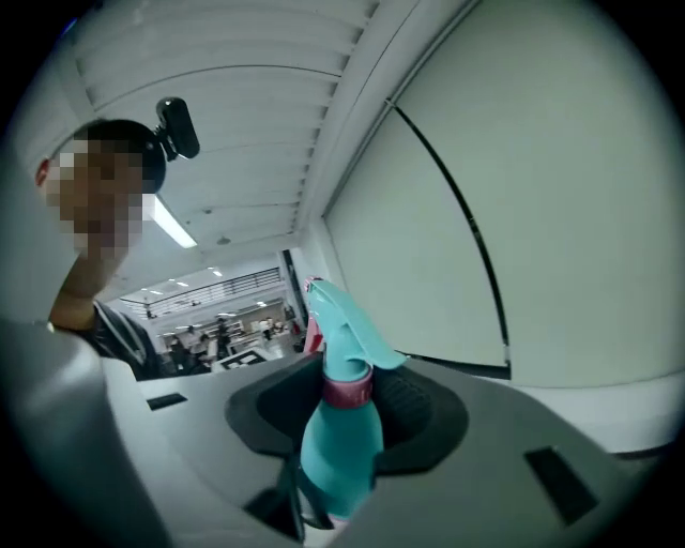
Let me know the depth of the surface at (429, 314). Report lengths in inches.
I'd estimate 46.4 in.
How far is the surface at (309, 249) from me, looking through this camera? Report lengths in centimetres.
The surface at (309, 249) sits about 278.4 cm away.
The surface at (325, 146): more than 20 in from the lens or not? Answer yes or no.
yes
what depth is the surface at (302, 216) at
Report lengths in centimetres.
About 246.0 cm.
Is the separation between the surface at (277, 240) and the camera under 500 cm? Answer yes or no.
yes
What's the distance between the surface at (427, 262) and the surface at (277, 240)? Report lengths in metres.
About 2.915 m.
